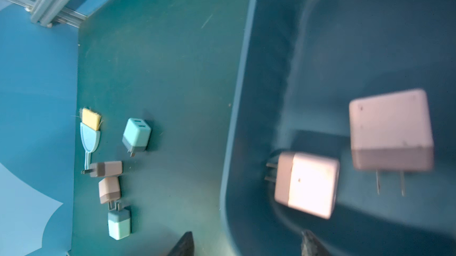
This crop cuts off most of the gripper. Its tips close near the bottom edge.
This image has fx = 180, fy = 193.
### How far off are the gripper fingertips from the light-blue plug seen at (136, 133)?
11.2 in

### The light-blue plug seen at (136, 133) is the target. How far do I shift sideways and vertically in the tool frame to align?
left: 7.2 in; down: 1.2 in

